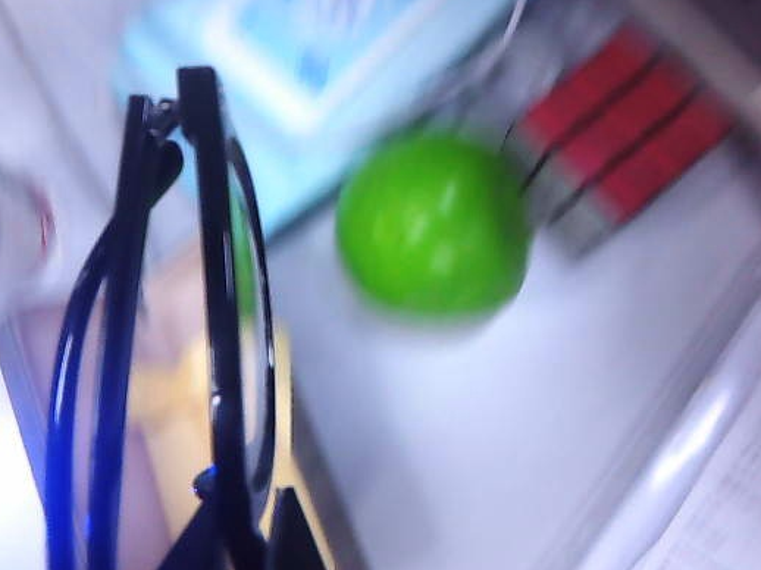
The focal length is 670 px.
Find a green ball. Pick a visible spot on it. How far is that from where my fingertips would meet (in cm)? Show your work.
Where the fingertips would meet: at (251, 503), depth ~ 9.6 cm
Green ball: at (434, 237), depth ~ 23.8 cm
Ahead = object depth - fingertip depth = 23.8 - 9.6 = 14.2 cm
Right of the fingertips ~ 5.2 cm
Down from the fingertips ~ -3.9 cm
Distance = sqrt(ahead**2 + right**2 + down**2) = sqrt(14.2**2 + 5.2**2 + (-3.9)**2) = 15.6 cm
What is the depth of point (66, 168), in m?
0.35
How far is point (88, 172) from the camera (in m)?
0.34
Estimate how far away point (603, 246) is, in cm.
30.3
